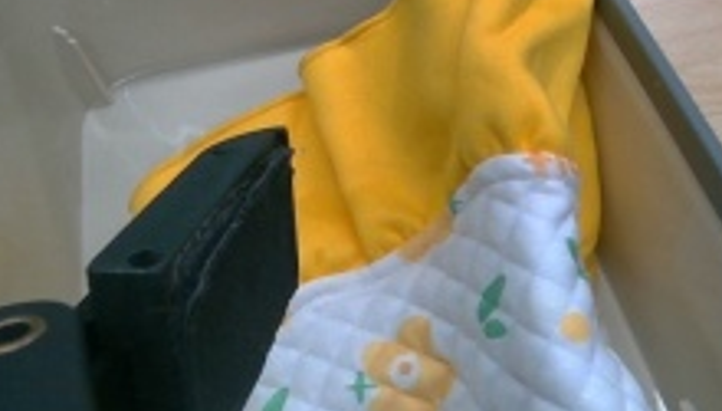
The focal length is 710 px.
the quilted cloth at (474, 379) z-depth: 17.1 cm
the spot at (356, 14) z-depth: 30.3 cm
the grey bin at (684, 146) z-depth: 17.7 cm
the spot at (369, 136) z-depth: 22.2 cm
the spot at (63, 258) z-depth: 25.4 cm
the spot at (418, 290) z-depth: 19.7 cm
